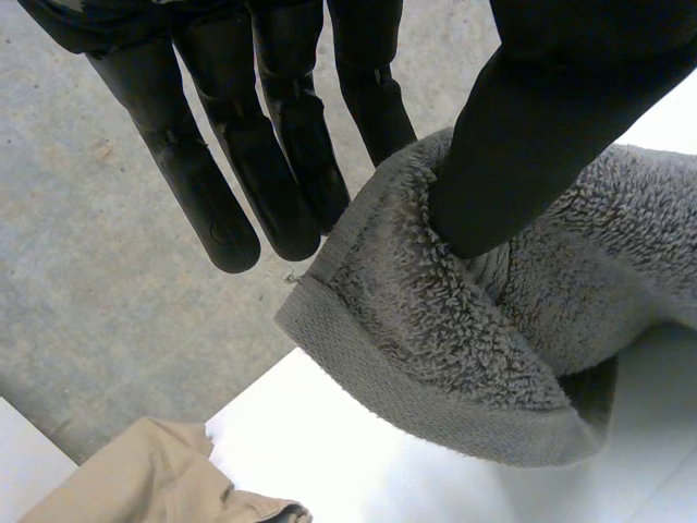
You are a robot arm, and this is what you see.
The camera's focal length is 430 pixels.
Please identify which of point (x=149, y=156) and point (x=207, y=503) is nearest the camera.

point (x=207, y=503)

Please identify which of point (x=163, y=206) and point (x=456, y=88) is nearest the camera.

point (x=163, y=206)

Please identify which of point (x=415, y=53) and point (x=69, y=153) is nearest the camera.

point (x=69, y=153)

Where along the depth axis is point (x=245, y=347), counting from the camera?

around 27.0in

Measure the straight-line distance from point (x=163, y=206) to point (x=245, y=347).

around 9.8in

